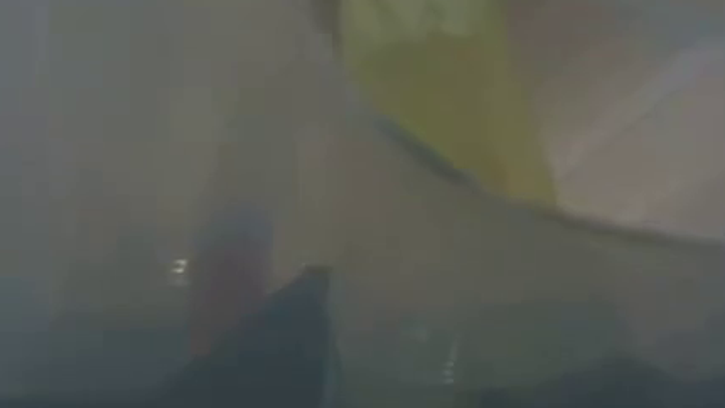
what's the real distance the spot at pixel [22, 36] to the spot at pixel [692, 76]

5.5in

Farther one, the spot at pixel [702, 91] or the spot at pixel [22, 36]?

the spot at pixel [702, 91]

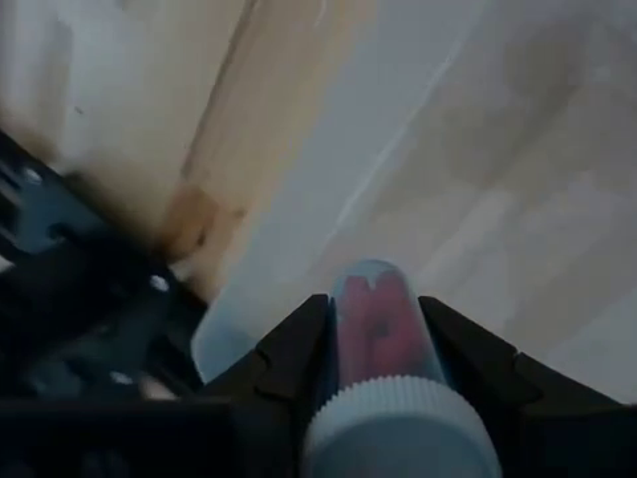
what's the real distance the spot at pixel [231, 371] to the medicine bottle at [373, 337]

1.0in

Farther one, the spot at pixel [532, 349] or the medicine bottle at [373, 337]?

the spot at pixel [532, 349]

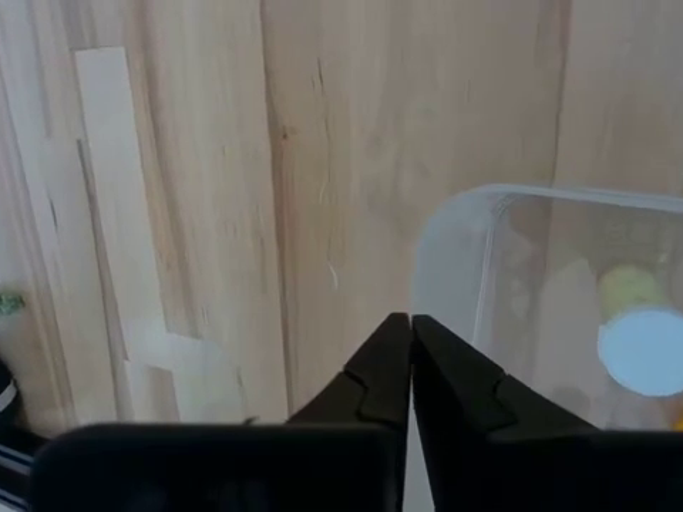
what's the real distance the white-capped bottle at [650, 353] to the spot at pixel [558, 386]

3.4in

Farther one, the white-capped bottle at [650, 353] or the spot at pixel [659, 174]?

the spot at pixel [659, 174]

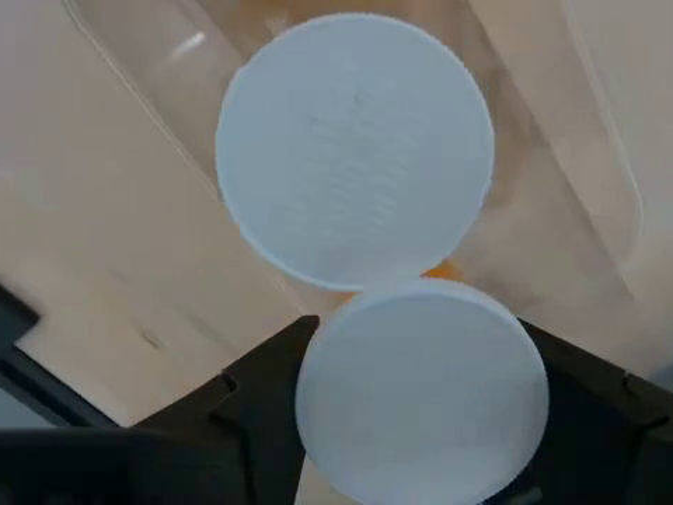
what's the real distance the spot at pixel [379, 202] to the white-capped medicine bottle at [419, 393]

1.3in

Farther one, the spot at pixel [597, 68] or the round white cap at [345, 420]?

the spot at pixel [597, 68]

